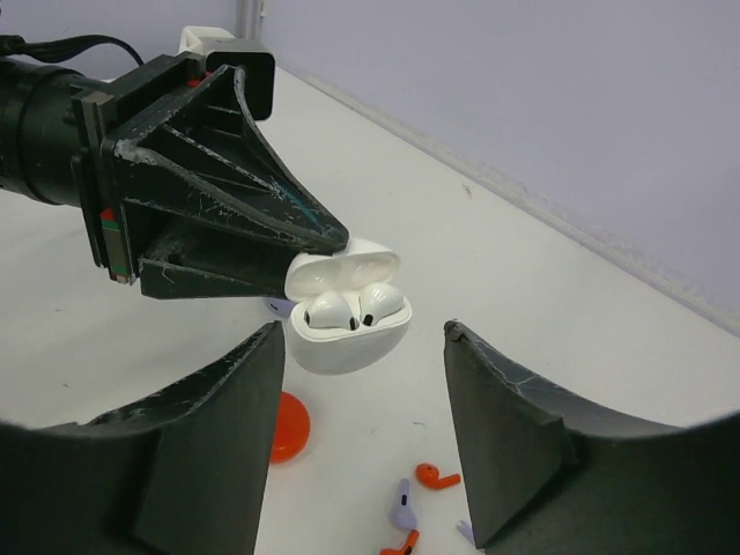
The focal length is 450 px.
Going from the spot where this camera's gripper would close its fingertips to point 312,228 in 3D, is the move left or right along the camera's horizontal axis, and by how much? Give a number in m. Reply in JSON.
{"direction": "left", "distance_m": 0.019}

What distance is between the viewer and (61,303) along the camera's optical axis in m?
0.336

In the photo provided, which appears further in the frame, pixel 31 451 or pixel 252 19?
pixel 252 19

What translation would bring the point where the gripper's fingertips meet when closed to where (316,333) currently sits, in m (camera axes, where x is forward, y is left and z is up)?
(0.014, 0.018, -0.003)

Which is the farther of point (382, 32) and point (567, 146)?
point (382, 32)

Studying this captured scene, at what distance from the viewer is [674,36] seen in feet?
1.495

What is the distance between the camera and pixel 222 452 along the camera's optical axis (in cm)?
8.4

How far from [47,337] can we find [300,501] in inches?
8.27

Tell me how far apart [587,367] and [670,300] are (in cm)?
21.6

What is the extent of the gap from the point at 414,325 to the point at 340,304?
10.07 inches

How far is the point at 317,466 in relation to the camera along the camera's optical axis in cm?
29.6

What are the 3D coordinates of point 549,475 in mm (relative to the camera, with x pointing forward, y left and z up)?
(64, -26, -28)

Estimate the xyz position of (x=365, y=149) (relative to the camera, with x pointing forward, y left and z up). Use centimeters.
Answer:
(64.2, 0.6, 18.4)

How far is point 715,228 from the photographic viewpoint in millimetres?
506

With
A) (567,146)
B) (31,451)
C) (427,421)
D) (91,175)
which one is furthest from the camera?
(567,146)

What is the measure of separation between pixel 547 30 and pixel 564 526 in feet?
1.932

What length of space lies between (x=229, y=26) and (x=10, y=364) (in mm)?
668

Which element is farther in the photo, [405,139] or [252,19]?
[252,19]

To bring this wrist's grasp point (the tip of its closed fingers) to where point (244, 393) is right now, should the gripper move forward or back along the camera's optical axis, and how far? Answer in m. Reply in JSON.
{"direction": "back", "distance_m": 0.052}

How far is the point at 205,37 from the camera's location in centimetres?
24.1

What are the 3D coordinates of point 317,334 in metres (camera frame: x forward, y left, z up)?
(0.163, 0.019, -0.020)

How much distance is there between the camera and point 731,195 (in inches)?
19.05

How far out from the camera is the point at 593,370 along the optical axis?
0.429m

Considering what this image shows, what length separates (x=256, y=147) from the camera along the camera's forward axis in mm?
191

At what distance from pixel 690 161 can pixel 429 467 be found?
447 millimetres

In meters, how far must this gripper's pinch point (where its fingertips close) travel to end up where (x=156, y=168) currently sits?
0.088

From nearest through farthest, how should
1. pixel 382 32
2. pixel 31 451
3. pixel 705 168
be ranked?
pixel 31 451, pixel 705 168, pixel 382 32
